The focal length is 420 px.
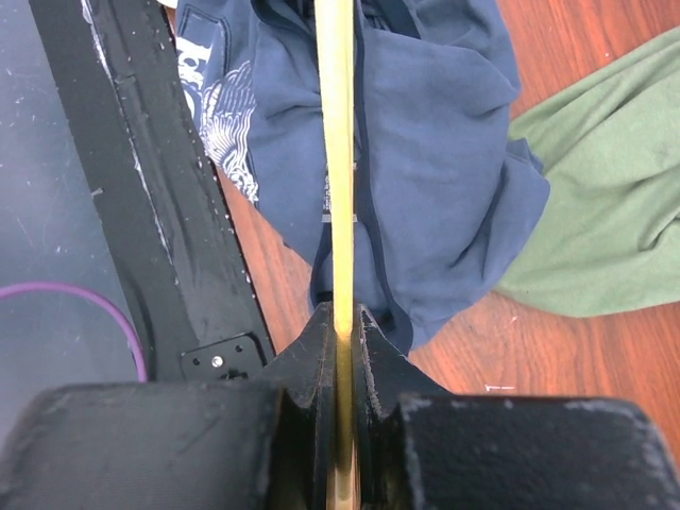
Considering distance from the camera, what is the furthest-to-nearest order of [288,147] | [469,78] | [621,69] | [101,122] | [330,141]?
[101,122], [621,69], [288,147], [469,78], [330,141]

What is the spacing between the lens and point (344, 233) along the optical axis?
11.1 cm

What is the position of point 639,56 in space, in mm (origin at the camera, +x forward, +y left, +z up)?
(318, -224, 158)

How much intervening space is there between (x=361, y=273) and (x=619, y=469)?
286 millimetres

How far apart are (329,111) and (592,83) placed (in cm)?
32.1

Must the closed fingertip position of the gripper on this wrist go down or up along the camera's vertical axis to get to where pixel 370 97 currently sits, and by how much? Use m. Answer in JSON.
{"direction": "up", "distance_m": 0.123}

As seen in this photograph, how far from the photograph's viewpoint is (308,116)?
290 millimetres

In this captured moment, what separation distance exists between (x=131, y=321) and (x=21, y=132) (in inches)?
7.63

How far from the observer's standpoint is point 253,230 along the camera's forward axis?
36.3 cm

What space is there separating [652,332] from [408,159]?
25.7 centimetres

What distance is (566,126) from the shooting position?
318 mm

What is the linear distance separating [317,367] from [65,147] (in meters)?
0.388

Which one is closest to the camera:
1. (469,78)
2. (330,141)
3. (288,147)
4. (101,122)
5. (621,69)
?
(330,141)

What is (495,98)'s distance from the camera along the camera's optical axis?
0.269 metres

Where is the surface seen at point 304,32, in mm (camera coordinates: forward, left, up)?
(280, 30, 154)

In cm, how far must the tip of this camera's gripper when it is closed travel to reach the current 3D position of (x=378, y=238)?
14.3

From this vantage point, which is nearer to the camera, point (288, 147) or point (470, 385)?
point (288, 147)

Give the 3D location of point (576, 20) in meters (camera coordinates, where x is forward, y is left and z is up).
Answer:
(0.333, -0.184, 0.195)

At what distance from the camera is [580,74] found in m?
0.335

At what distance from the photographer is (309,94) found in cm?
28.3

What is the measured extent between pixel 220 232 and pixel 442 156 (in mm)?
200

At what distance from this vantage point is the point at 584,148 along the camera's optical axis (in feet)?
0.981

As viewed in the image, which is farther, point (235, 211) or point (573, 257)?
point (235, 211)

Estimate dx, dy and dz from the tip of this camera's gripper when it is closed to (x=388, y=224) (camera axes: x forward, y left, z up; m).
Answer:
(0.136, -0.029, 0.043)

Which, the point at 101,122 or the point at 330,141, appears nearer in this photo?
the point at 330,141

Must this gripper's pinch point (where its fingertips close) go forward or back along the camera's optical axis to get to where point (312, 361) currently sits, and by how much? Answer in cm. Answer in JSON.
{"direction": "back", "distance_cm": 5.8}

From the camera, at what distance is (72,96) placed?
1.186 feet
